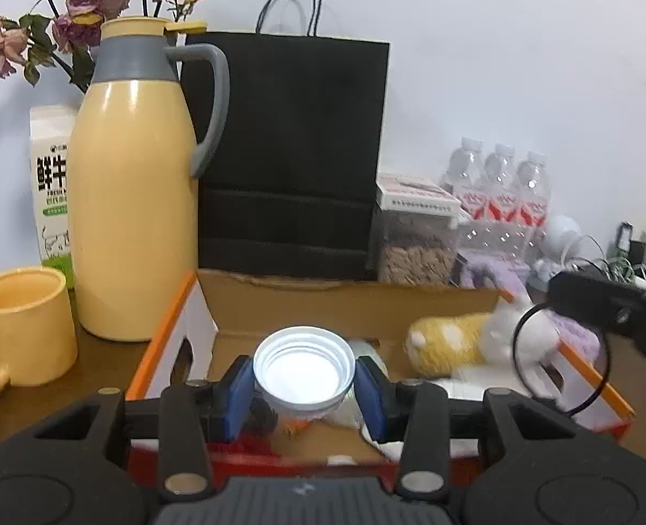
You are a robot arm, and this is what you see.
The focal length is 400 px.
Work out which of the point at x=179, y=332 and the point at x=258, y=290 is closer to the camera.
point at x=179, y=332
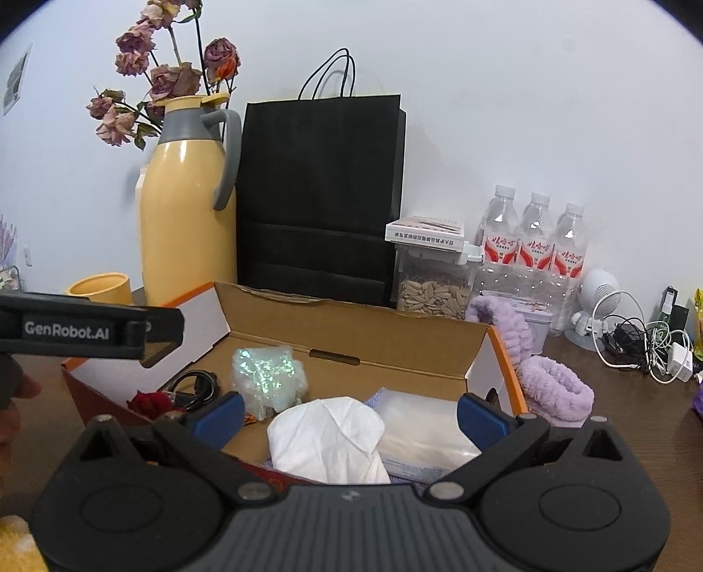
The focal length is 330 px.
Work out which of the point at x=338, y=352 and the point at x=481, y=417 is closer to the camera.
point at x=481, y=417
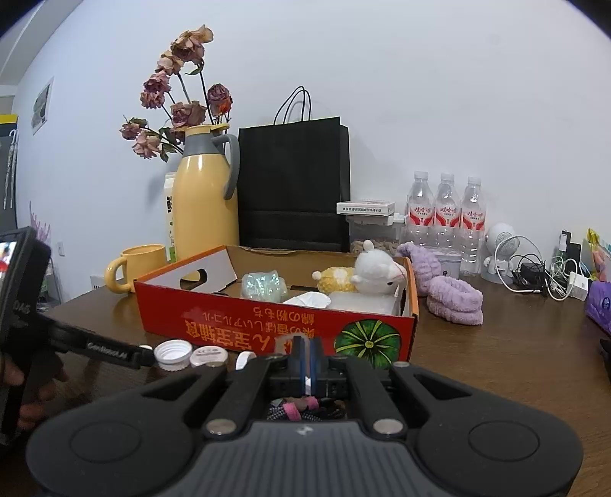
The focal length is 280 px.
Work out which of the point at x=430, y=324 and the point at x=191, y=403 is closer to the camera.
point at x=191, y=403
